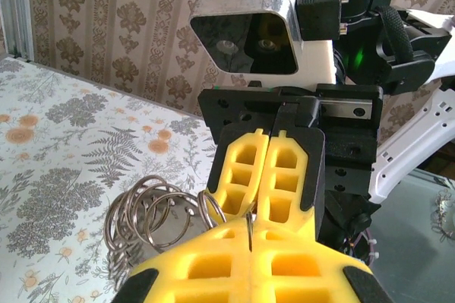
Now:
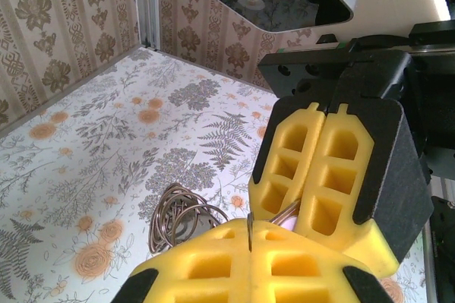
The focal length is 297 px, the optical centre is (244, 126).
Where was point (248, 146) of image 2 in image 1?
[139, 161]
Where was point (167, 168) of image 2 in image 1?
[45, 190]
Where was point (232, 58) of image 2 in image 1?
[121, 71]
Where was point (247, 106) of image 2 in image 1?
[137, 120]
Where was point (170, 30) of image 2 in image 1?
[46, 40]
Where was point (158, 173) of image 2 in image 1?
[34, 197]
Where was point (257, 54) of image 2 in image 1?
[146, 68]
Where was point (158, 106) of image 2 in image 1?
[32, 124]
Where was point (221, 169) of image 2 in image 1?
[110, 186]
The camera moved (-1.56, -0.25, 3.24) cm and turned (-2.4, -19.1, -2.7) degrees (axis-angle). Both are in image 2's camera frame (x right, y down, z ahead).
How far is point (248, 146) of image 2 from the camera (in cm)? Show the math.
Same point in image 1: (139, 161)
Lens distortion: small
Without the rotation = (139, 161) rotated by (2.4, 19.1, 2.7) degrees = (241, 144)
Parallax in x = 241 − 248 = -7 px, too small to triangulate
Depth ≈ 56.9 cm
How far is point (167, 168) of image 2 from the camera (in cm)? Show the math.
Same point in image 1: (45, 190)
Lens distortion: small
Without the rotation = (45, 190) rotated by (2.4, 19.1, 2.7) degrees = (165, 163)
Parallax in y = 163 − 168 = -5 px, too small to triangulate
Depth ≈ 50.2 cm
